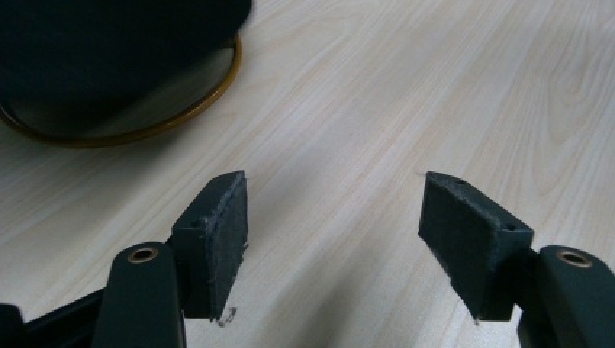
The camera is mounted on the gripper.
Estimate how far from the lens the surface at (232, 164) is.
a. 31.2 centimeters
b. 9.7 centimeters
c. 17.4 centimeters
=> c
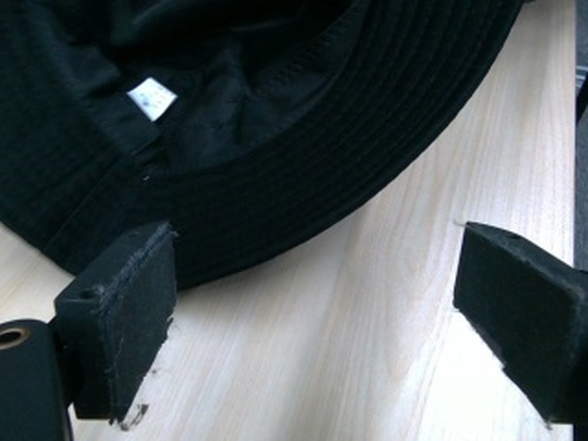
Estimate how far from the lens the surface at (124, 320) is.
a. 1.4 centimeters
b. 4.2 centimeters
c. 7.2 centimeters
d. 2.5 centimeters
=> c
